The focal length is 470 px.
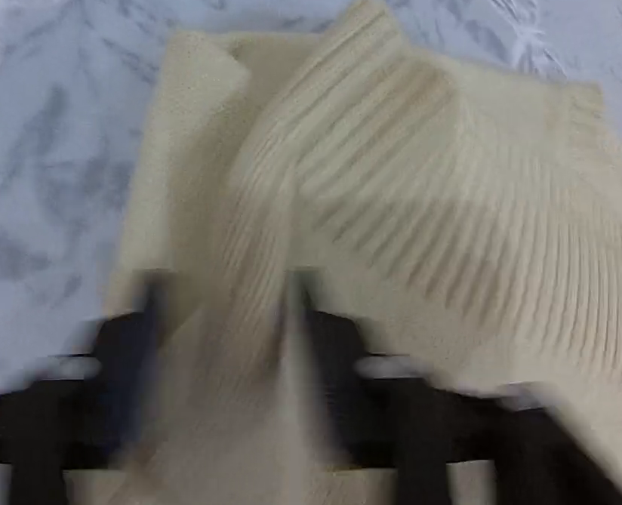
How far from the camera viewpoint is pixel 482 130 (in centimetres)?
17.3

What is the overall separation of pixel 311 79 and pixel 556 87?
14.4 cm

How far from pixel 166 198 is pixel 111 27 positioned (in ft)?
0.253

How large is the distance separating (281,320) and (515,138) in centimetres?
12.7

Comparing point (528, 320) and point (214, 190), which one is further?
point (528, 320)

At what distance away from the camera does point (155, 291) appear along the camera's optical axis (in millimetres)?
103

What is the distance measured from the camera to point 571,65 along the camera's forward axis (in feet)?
0.732

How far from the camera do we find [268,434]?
0.462 ft

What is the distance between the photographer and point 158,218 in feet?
0.408

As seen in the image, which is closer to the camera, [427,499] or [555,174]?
[427,499]

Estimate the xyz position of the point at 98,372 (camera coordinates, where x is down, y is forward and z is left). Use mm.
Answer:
(24, 77, 37)

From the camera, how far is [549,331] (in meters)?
0.182

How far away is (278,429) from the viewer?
0.465ft

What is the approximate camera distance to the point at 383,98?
0.140 m

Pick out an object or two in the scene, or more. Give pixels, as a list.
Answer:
- cream ribbed knit sweater [456,183]

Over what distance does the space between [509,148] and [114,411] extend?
0.564 ft

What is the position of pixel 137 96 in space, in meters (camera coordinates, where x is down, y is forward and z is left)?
(-0.054, 0.147, 0.060)
